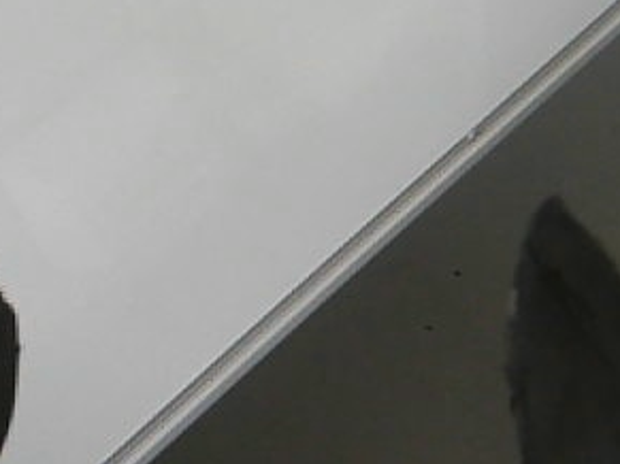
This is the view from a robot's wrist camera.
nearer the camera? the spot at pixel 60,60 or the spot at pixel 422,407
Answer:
Between the spot at pixel 60,60 and the spot at pixel 422,407, the one closer to the camera is the spot at pixel 60,60.
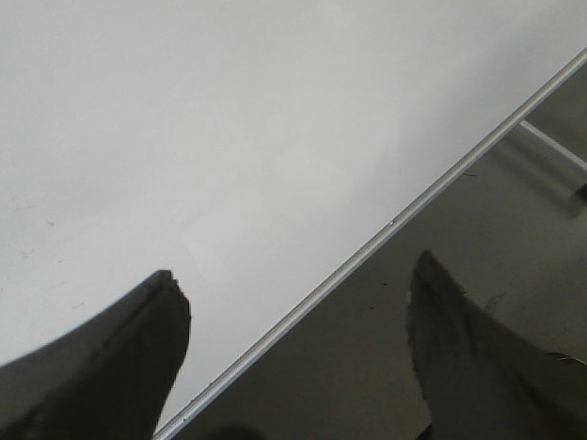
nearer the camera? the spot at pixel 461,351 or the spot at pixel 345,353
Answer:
Between the spot at pixel 461,351 and the spot at pixel 345,353, the one closer to the camera is the spot at pixel 461,351.
